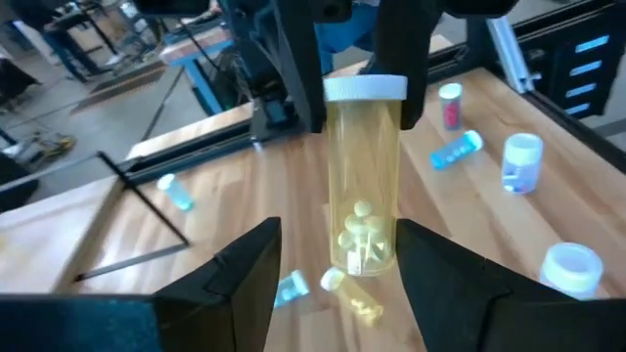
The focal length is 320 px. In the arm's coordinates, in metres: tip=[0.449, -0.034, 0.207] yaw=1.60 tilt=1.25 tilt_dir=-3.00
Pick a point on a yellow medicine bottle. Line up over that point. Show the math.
Yellow medicine bottle: at (366, 97)
Spot straight below the gripper: (348, 242)
Error right in the picture ≈ 0.020 m
Error up in the picture ≈ 0.027 m
Picture right, in the arm's axes = (cos(yaw), sin(yaw)) = (cos(1.60), sin(1.60)) = (-0.029, 1.000)
Picture up, in the arm's axes = (-sin(yaw), cos(yaw)) = (-1.000, -0.029)
Move = error right × picture right + error up × picture up = 0.020 × (-0.029, 1.000) + 0.027 × (-1.000, -0.029) = (-0.028, 0.019) m
New position = tip + move = (0.449, -0.034) + (-0.028, 0.019) = (0.421, -0.015) m
Distance to move = √((-0.028)² + 0.019²) = 0.034 m
Lined up to begin with (within 0.02 m)? 0.034 ≥ 0.02, so no
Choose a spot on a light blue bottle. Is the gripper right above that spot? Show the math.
Light blue bottle: at (462, 147)
Spot straight below the gripper: (348, 242)
Error right in the picture ≈ 0.121 m
Error up in the picture ≈ 0.264 m
Picture right, in the arm's axes = (cos(yaw), sin(yaw)) = (cos(1.60), sin(1.60)) = (-0.029, 1.000)
Picture up, in the arm's axes = (-sin(yaw), cos(yaw)) = (-1.000, -0.029)
Move = error right × picture right + error up × picture up = 0.121 × (-0.029, 1.000) + 0.264 × (-1.000, -0.029) = (-0.268, 0.113) m
New position = tip + move = (0.449, -0.034) + (-0.268, 0.113) = (0.181, 0.079) m
Distance to move = √((-0.268)² + 0.113²) = 0.291 m
Lined up (within 0.02 m)? 0.291 ≥ 0.02, so no
